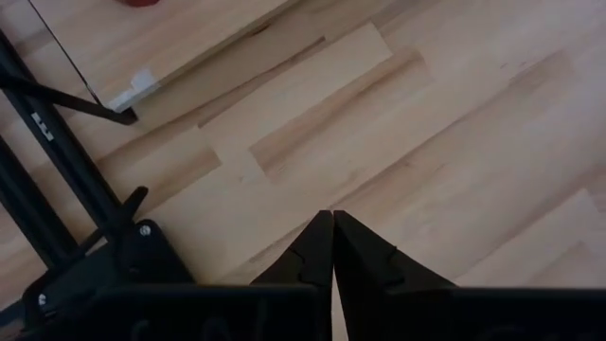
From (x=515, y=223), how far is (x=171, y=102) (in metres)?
0.380

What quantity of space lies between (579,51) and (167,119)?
443mm

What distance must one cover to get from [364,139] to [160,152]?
0.665ft

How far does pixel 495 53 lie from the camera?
32.4 centimetres

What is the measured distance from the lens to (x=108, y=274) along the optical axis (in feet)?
0.889

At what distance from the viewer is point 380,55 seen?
12.38 inches

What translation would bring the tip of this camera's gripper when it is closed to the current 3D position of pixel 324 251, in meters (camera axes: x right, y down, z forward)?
(-0.006, -0.001, -0.036)

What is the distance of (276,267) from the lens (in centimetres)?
6.5

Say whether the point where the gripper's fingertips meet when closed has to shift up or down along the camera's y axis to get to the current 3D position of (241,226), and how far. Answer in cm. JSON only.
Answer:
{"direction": "down", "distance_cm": 3.4}

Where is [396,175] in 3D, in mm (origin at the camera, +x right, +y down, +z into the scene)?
(94, 2, 318)

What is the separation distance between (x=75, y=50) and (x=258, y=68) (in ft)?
0.501

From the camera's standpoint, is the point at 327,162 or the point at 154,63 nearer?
the point at 154,63

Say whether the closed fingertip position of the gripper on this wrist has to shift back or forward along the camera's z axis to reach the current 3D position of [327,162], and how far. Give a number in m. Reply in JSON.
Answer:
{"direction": "forward", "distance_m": 0.202}

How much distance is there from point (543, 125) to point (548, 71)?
0.059 metres

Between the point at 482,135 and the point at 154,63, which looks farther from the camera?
the point at 482,135

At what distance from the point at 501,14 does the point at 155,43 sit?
0.347 meters

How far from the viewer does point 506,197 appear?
12.91 inches

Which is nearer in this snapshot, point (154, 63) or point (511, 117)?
point (154, 63)

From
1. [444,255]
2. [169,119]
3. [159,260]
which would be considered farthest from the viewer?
[444,255]

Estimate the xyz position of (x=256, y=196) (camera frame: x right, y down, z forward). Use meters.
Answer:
(-0.049, 0.023, 0.307)

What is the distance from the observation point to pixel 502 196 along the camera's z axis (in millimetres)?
328

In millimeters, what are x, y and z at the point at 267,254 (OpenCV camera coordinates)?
(-38, 81, 308)

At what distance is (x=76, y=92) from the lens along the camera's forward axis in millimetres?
295

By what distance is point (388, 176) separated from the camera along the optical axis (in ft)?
1.041

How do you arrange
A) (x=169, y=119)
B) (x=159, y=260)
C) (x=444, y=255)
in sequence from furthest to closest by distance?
(x=444, y=255), (x=169, y=119), (x=159, y=260)

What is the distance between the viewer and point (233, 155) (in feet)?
0.998

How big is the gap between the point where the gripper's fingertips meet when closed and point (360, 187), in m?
0.211
